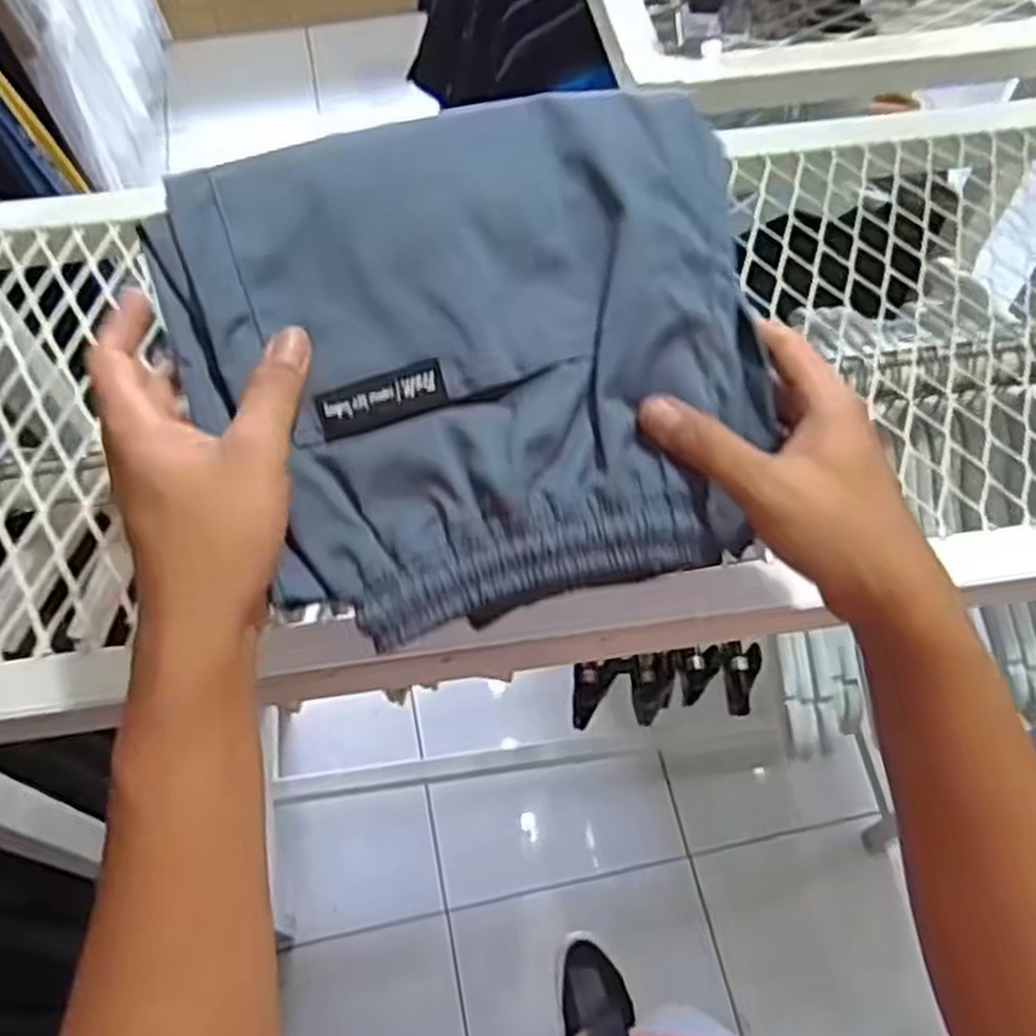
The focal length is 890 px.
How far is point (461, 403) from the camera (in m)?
0.385
